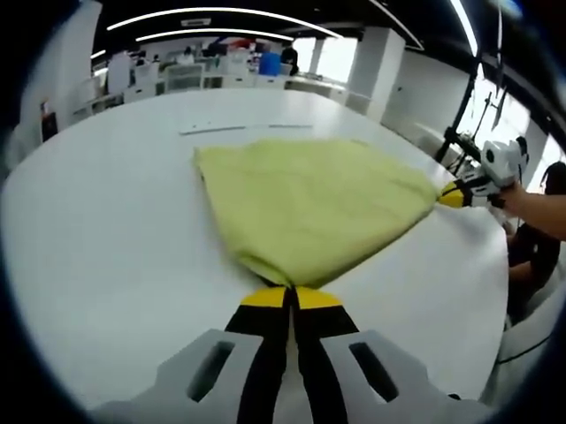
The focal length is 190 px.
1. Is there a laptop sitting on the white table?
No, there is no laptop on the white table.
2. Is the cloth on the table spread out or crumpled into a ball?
Mostly spread out flat
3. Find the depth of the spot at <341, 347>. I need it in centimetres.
About 5.3 cm from the camera.
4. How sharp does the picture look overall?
Rather soft and blurry
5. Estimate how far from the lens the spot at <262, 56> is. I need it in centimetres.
Estimated at 192.8 cm.
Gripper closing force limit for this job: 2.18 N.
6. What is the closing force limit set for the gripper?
The gripper's closing force limit is 2.18 N.
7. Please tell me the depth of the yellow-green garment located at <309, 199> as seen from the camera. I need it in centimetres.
The camera is 18.3 cm from the yellow-green garment located at <309, 199>.
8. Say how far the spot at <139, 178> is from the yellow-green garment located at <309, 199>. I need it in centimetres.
~21.4 cm
